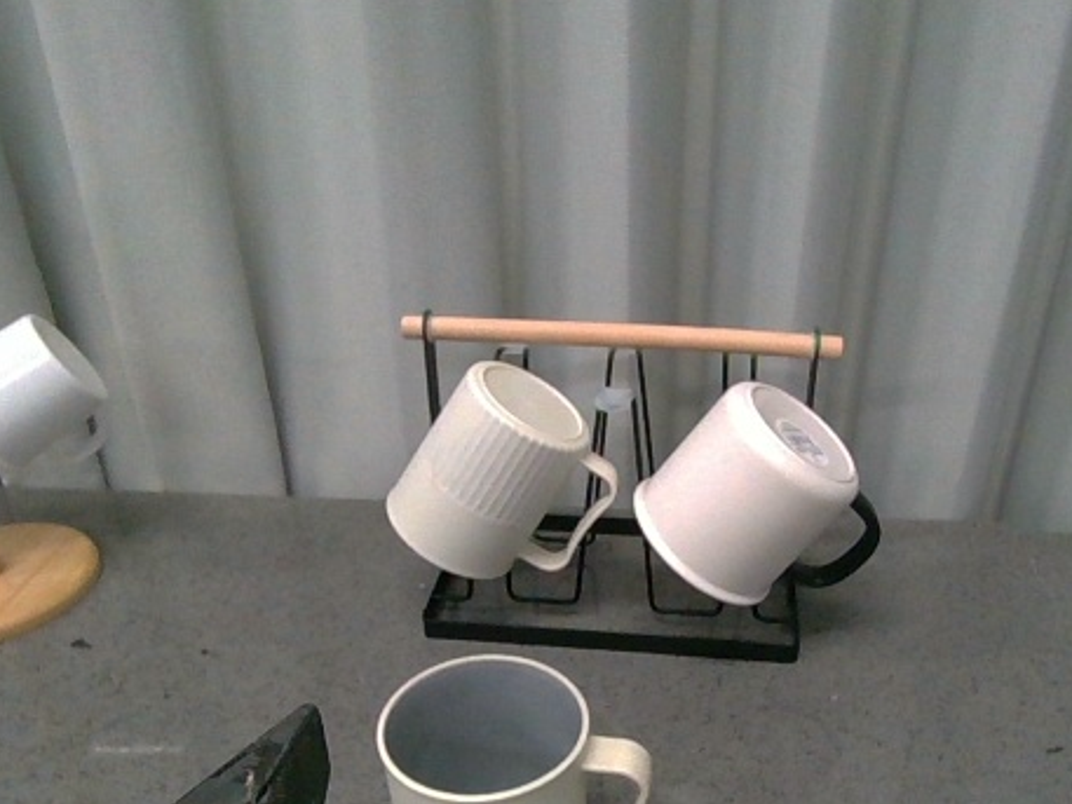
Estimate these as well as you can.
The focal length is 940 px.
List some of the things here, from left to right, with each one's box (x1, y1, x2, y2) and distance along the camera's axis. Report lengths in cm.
- white mug: [387, 361, 617, 579], 49.5 cm
- black dish rack: [403, 312, 842, 663], 60.7 cm
- white mug: [633, 382, 882, 605], 46.4 cm

